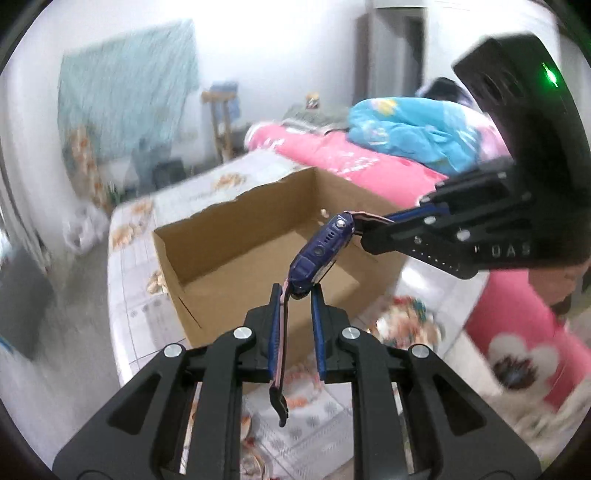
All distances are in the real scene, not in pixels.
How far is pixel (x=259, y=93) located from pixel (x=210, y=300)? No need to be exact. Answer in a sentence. Pixel (x=259, y=93) and pixel (x=210, y=300) sit about 2172 millimetres from each other.
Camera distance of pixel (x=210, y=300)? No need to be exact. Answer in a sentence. Pixel (x=210, y=300) lies at roughly 313 millimetres from the camera.
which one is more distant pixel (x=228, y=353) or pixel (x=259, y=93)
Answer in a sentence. Of the two, pixel (x=228, y=353) and pixel (x=259, y=93), the farther is pixel (x=259, y=93).
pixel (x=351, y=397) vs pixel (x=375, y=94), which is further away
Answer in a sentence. Given pixel (x=351, y=397) and pixel (x=375, y=94), the farther one from the lens is pixel (x=375, y=94).
